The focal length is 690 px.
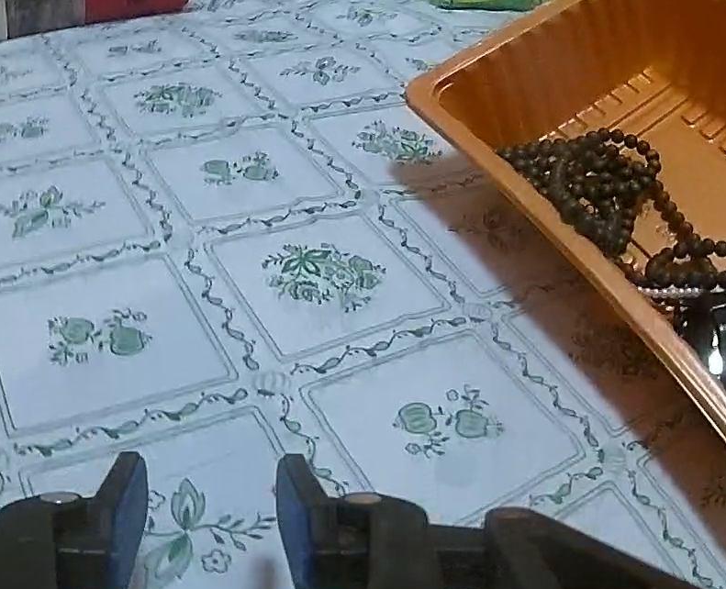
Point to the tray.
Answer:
(691,106)

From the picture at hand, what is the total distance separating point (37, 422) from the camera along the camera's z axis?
0.20 meters

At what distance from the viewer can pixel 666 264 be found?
0.30m

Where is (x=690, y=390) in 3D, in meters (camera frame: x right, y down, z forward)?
(0.120, 0.033, 0.225)

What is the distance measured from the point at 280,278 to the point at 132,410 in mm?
89

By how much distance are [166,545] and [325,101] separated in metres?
0.29

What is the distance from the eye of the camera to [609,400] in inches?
10.28

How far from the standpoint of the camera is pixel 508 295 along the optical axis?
11.77 inches

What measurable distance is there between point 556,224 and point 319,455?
135 mm

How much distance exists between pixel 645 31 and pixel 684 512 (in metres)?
0.28

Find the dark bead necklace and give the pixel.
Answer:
(595, 183)

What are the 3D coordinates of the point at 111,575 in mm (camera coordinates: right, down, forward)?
(-34, 40, 86)

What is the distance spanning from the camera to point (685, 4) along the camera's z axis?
0.33 meters

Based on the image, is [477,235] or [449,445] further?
[477,235]

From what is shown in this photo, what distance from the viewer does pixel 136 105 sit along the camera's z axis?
1.228 ft

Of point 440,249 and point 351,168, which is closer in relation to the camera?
point 440,249

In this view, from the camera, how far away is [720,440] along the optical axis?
255 millimetres

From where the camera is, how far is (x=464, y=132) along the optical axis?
1.015 ft

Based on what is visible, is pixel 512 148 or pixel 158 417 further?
pixel 512 148
